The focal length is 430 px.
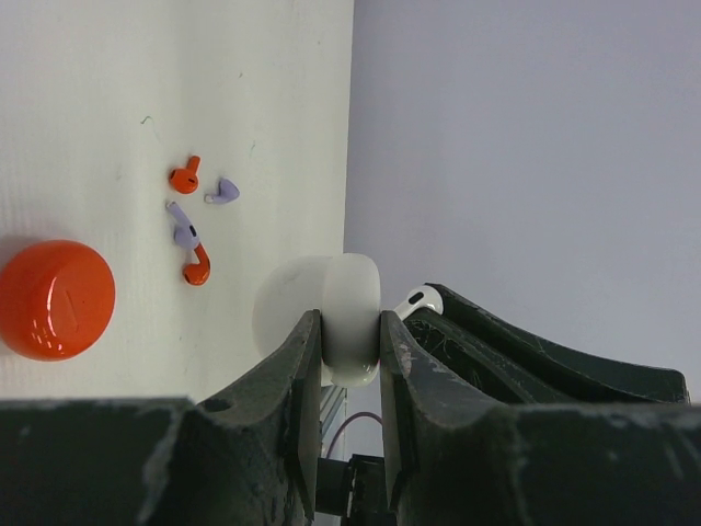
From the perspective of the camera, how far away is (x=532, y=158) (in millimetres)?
716

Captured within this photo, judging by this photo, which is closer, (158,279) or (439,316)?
(439,316)

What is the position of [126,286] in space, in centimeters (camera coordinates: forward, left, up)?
(22.6, 12.3, -1.3)

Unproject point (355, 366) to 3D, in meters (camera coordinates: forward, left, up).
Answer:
(0.137, 0.001, -0.034)

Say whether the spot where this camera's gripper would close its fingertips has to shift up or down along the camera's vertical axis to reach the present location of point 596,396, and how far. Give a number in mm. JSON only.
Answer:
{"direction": "down", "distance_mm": 39}

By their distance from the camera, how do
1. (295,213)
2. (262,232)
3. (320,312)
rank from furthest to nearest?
1. (295,213)
2. (262,232)
3. (320,312)

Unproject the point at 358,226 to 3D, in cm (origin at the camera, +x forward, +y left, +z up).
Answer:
(79.5, -0.3, 6.6)

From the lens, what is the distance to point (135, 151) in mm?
225

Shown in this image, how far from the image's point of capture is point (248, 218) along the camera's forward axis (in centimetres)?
36.6

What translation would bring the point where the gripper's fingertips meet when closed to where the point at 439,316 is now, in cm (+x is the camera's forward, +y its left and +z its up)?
(3.4, -3.8, -0.4)

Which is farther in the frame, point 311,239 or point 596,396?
point 311,239

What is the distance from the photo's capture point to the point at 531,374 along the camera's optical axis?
18.2 centimetres

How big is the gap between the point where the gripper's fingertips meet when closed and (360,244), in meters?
0.652

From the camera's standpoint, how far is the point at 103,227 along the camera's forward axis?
0.680 ft

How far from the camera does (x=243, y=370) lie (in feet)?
0.299

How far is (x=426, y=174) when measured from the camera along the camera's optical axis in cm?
75.7

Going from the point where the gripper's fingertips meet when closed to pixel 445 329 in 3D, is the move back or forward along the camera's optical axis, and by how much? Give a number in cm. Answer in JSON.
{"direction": "forward", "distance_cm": 3.1}

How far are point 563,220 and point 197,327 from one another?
0.633 meters

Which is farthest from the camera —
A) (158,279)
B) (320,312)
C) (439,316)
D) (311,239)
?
(311,239)

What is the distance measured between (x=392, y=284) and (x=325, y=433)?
28.4cm

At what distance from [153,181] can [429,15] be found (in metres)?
0.651

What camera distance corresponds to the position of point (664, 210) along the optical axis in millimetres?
684

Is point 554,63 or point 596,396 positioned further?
point 554,63

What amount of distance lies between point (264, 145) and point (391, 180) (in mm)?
414

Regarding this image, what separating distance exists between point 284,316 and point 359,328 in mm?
33

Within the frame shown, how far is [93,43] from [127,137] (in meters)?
0.044

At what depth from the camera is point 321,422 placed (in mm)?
661
